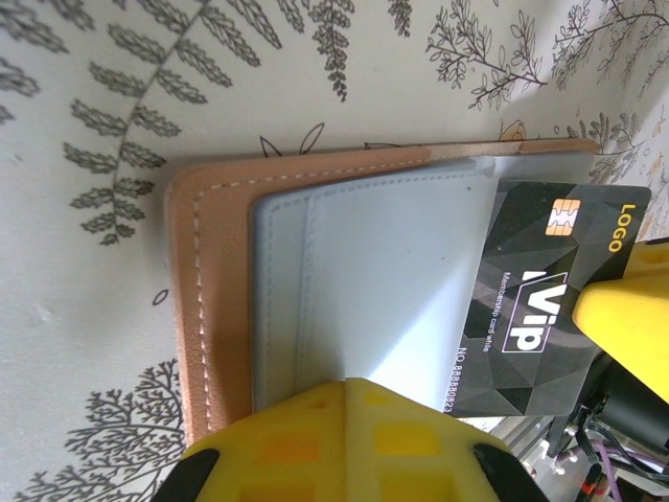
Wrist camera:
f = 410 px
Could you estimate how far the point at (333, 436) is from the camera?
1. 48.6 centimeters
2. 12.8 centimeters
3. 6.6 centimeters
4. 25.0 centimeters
3

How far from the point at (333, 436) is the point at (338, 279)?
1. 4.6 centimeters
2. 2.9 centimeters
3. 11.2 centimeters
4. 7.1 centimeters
2

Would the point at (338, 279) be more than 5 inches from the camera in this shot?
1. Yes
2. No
2

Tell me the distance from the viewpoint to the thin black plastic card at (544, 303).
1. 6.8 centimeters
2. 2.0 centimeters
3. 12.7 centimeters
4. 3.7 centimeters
3

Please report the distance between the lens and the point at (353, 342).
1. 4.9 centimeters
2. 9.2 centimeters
2

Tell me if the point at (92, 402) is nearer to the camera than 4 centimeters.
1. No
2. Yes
1

